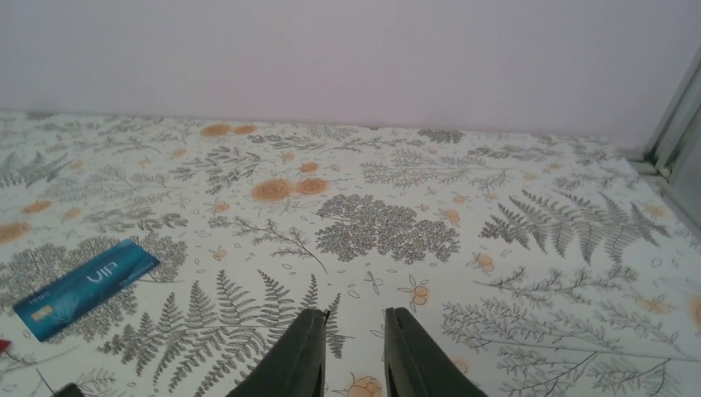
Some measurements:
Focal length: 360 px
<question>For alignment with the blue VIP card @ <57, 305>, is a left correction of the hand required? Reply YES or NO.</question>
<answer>YES.</answer>
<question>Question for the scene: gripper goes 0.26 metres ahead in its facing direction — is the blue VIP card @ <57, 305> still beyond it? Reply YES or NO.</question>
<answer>NO.</answer>
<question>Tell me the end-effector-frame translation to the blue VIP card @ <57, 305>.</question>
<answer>Left: 0.218 metres / down: 0.105 metres / forward: 0.119 metres.</answer>
